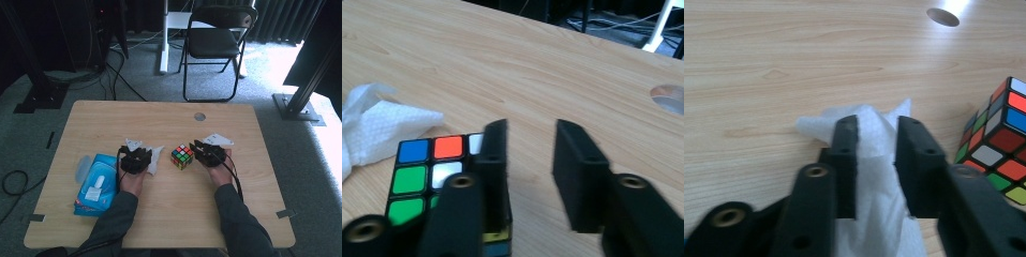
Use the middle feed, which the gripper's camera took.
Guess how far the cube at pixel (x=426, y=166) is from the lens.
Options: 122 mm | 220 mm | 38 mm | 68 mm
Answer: 122 mm
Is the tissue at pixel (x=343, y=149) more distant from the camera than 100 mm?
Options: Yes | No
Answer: Yes
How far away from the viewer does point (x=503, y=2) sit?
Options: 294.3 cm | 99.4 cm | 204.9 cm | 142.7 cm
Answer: 142.7 cm
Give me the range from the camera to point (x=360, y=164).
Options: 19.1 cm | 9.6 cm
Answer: 19.1 cm
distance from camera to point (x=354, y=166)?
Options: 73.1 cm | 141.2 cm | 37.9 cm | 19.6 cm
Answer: 19.6 cm
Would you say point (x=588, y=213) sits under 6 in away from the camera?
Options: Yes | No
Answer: Yes
